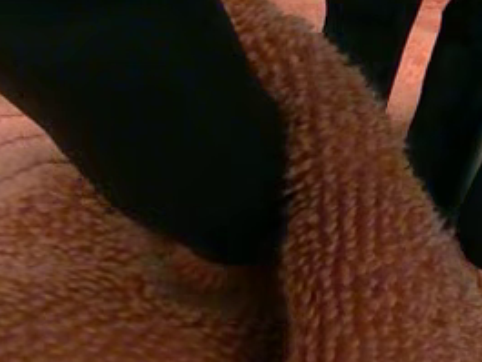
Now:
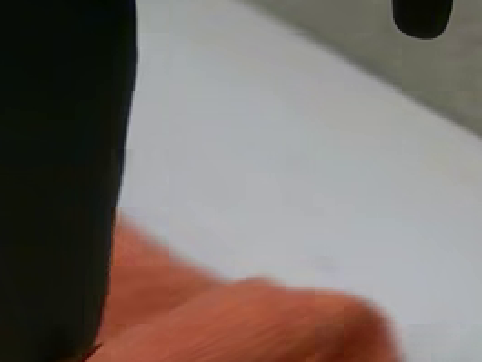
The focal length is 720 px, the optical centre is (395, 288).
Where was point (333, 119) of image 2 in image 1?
out of view
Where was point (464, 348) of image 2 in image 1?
out of view
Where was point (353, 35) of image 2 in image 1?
out of view
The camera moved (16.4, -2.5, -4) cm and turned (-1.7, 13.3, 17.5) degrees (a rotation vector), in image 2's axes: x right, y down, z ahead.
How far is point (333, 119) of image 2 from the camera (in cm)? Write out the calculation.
In image 1: out of view, so can't triangulate
Estimated depth ≈ 59.1 cm
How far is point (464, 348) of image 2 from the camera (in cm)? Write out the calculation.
In image 1: out of view, so can't triangulate
Estimated depth ≈ 40.0 cm
